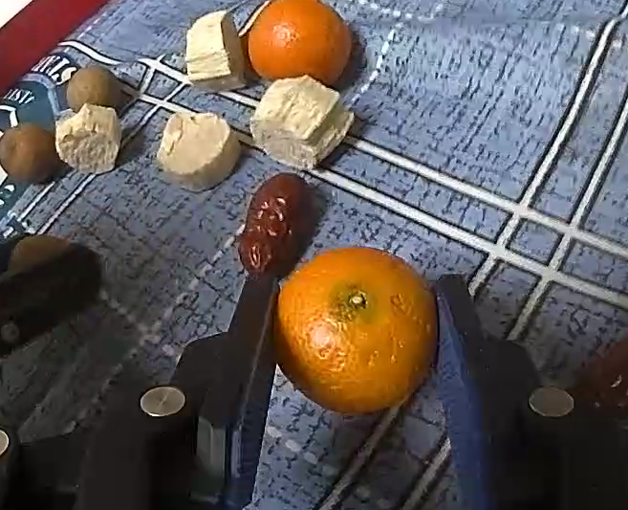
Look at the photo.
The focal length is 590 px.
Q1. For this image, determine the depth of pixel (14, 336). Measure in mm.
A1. About 134 millimeters.

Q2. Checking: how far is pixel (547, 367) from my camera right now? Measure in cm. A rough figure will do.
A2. Roughly 13 centimeters.

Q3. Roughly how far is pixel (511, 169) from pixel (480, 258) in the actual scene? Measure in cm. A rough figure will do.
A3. It's about 3 centimeters.

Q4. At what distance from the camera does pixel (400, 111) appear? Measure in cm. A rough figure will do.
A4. Somewhere near 19 centimeters.

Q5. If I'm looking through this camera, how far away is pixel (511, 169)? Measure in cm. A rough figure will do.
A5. It's roughly 16 centimeters from the lens.

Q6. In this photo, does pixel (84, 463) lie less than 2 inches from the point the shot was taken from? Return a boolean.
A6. False

